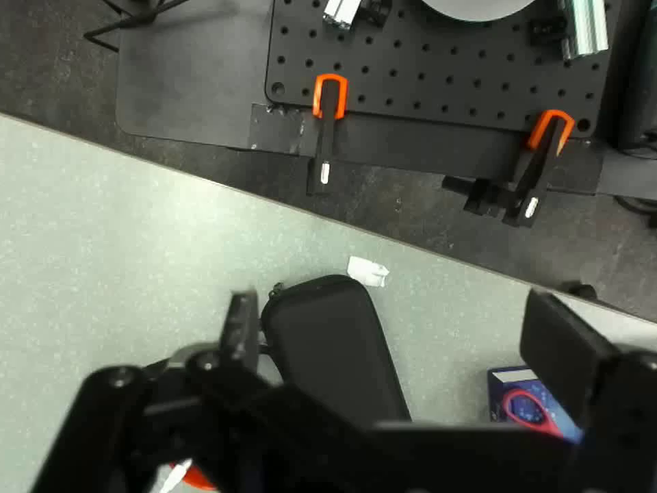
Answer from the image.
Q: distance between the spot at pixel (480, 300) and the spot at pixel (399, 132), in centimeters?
18.7 cm.

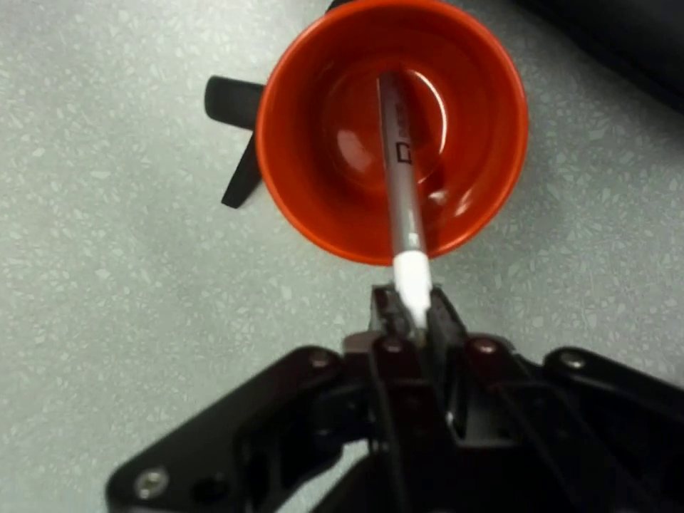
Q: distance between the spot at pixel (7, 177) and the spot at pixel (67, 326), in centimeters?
9.2 cm.

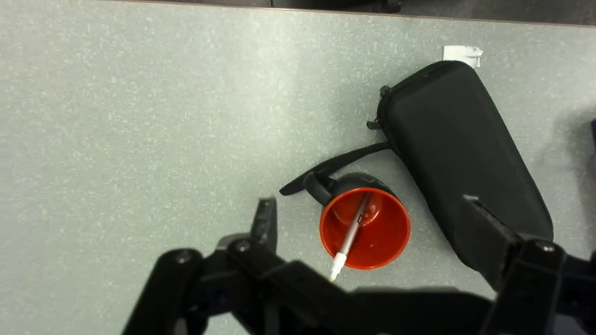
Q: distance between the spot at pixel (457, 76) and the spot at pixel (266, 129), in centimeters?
21.3 cm.

